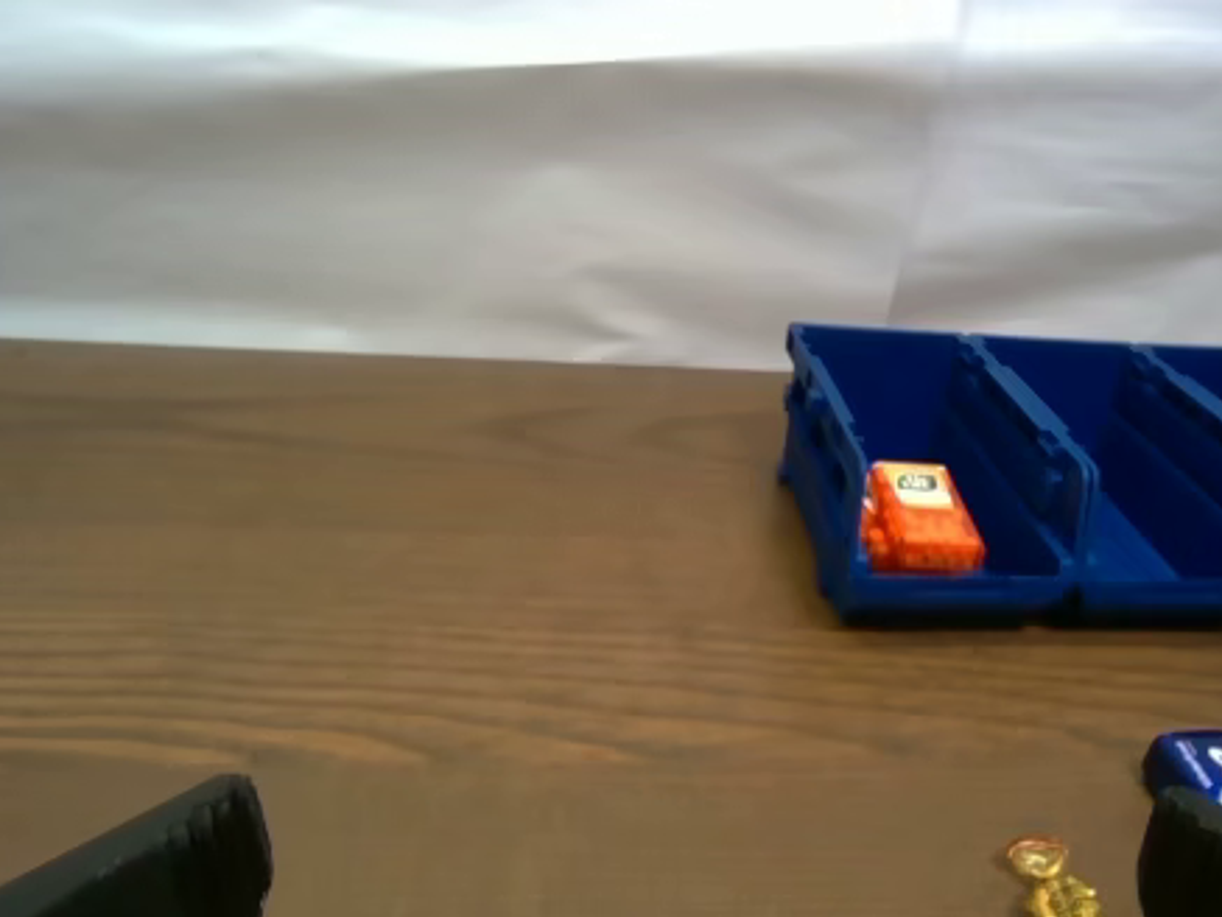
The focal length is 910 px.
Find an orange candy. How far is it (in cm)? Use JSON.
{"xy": [918, 535], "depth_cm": 38.5}
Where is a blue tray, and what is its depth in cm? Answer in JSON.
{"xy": [1192, 485], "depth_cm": 44.1}
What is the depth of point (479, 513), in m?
0.452
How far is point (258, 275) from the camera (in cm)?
57.5
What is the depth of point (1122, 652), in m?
0.402
